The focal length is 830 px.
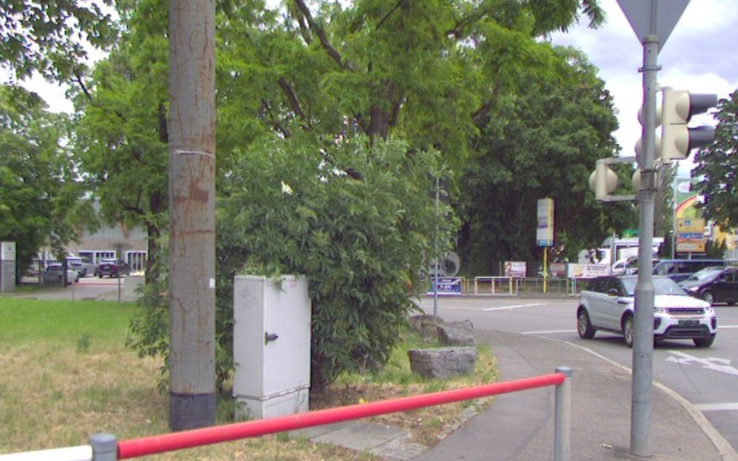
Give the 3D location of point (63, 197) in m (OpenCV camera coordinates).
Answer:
(-10.12, -1.04, 26.62)

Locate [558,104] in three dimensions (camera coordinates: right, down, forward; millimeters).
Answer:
(10686, -6880, 49145)

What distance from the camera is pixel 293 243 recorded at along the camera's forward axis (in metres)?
7.23

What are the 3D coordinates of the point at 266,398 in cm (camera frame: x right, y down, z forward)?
(-89, 138, 697)

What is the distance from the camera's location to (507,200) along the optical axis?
50.3 meters

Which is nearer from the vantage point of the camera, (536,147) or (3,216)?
(536,147)

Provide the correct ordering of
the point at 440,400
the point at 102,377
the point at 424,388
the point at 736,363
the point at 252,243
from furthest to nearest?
1. the point at 736,363
2. the point at 102,377
3. the point at 424,388
4. the point at 440,400
5. the point at 252,243

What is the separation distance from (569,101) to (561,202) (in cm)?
565

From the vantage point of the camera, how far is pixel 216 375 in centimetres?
639

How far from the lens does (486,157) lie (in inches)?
1964

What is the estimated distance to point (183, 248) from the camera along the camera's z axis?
6.36m

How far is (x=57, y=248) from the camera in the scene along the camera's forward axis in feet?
187

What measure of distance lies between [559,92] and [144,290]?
145 feet

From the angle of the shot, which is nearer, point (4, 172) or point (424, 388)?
point (424, 388)

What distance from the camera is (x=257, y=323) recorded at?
6.98 meters

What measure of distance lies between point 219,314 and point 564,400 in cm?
428

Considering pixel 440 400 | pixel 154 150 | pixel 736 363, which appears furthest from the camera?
pixel 154 150

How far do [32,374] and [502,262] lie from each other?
39.5 metres

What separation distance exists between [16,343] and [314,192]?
8.48 m

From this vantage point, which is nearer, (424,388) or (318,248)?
(318,248)

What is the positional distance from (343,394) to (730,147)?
4851cm

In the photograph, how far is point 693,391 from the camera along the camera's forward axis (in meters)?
11.7

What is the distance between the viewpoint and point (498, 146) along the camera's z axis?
153 ft
